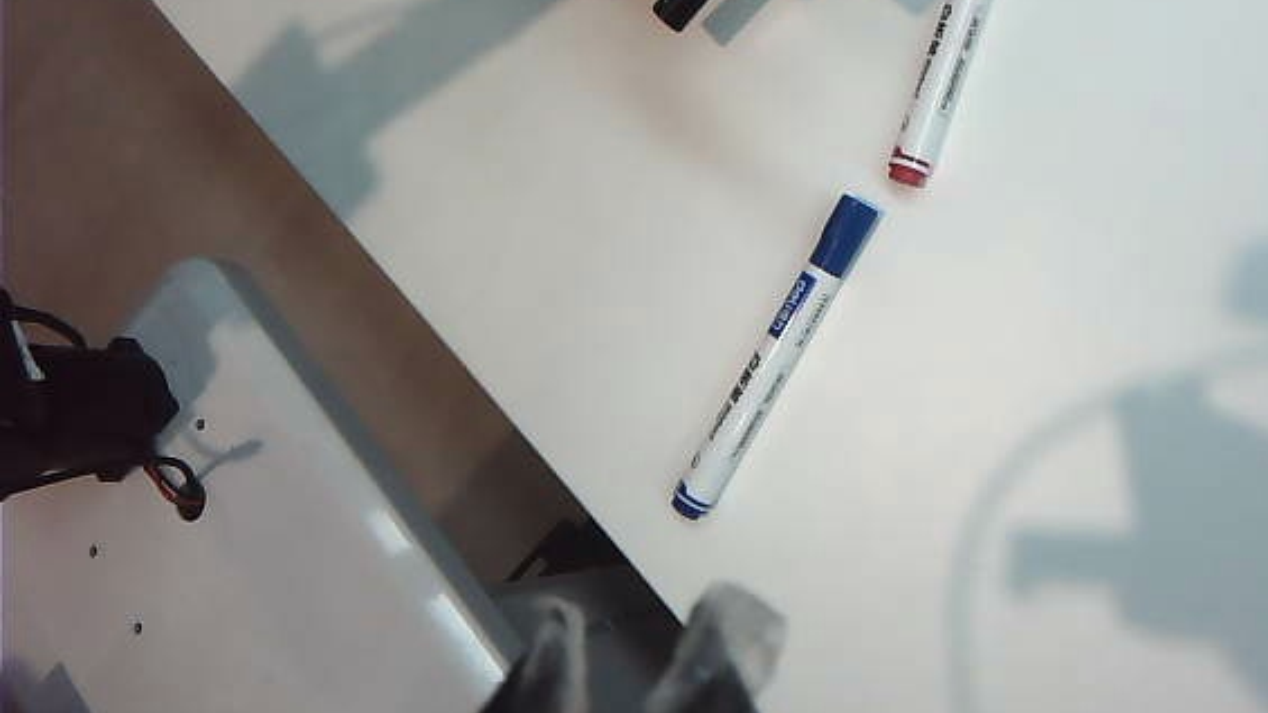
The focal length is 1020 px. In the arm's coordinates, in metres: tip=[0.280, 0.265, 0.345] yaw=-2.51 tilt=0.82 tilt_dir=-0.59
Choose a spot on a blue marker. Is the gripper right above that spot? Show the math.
Blue marker: at (775, 357)
Where the gripper would land: (1003, 477)
Error right in the picture ≈ -0.085 m
Error up in the picture ≈ 0.043 m
Picture right, in the arm's axes = (cos(yaw), sin(yaw)) = (cos(-2.51), sin(-2.51)) = (-0.807, -0.590)
Picture up, in the arm's axes = (-sin(yaw), cos(yaw)) = (0.590, -0.807)
Move = error right × picture right + error up × picture up = -0.085 × (-0.807, -0.590) + 0.043 × (0.590, -0.807) = (0.094, 0.015) m
Goal = tip + move = (0.280, 0.265) + (0.094, 0.015) = (0.374, 0.280) m
Distance to move = √(0.094² + 0.015²) = 0.095 m
Lined up (within 0.02 m)? 0.095 ≥ 0.02, so no
